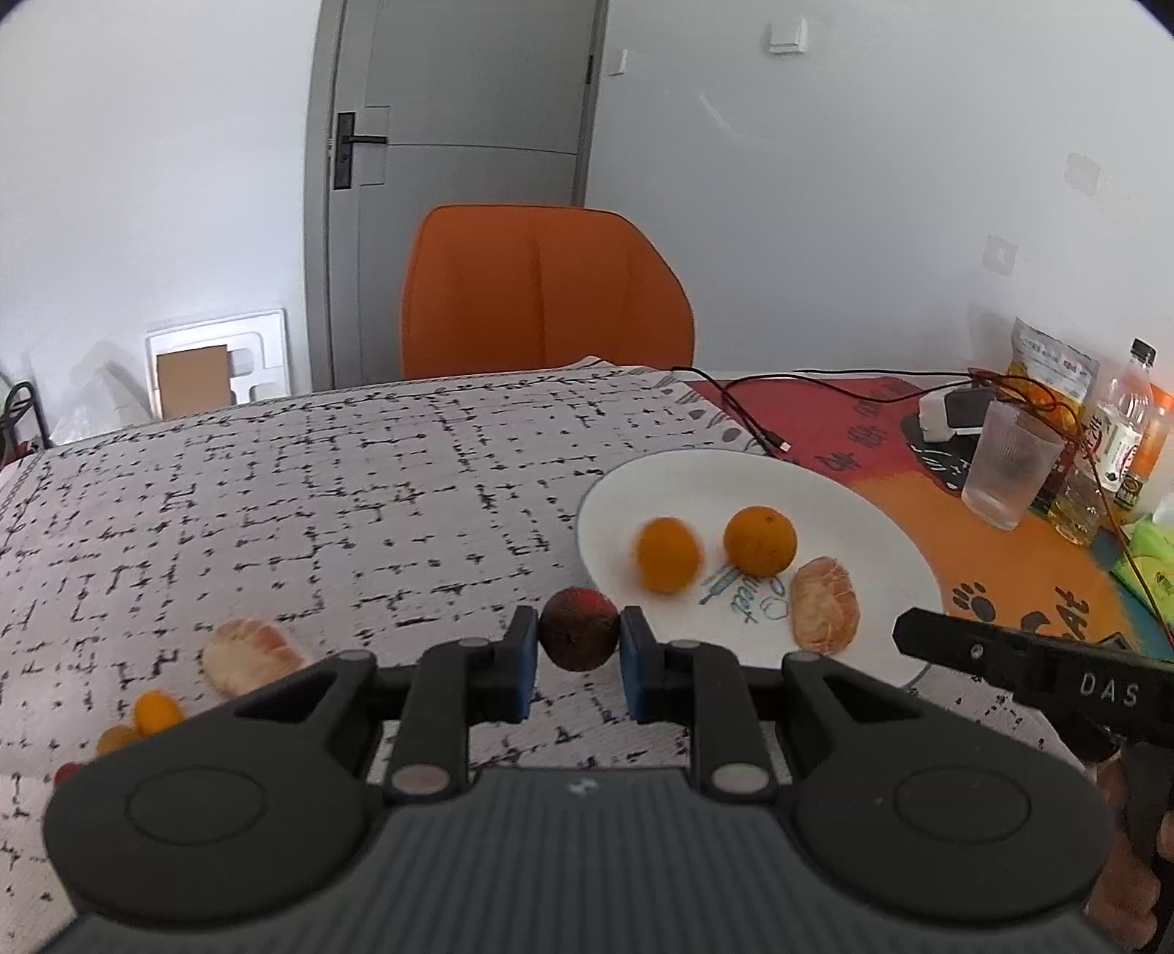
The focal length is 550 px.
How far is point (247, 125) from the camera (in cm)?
105.3
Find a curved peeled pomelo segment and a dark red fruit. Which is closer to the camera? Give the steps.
Curved peeled pomelo segment: pixel (246, 654), depth ≈ 20.1 cm
Dark red fruit: pixel (580, 621), depth ≈ 14.1 cm
Comparison: 14.1 < 20.1
Closer to the camera: dark red fruit
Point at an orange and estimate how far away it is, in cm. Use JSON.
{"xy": [760, 538], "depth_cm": 29.0}
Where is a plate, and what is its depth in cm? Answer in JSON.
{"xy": [743, 614], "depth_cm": 28.0}
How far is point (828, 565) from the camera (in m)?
0.292
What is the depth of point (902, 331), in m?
0.785
